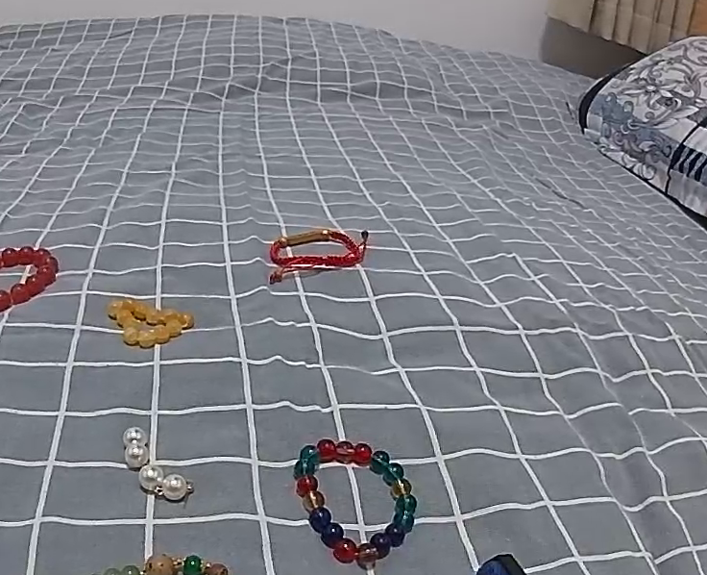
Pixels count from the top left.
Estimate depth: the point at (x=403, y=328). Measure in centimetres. 38.9
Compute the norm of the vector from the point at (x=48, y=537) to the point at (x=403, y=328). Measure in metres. 0.253
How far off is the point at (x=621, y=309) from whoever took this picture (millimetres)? 452
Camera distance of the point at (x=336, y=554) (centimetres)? 23.6
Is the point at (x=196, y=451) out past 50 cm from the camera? Nope
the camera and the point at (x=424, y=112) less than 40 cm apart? Nope
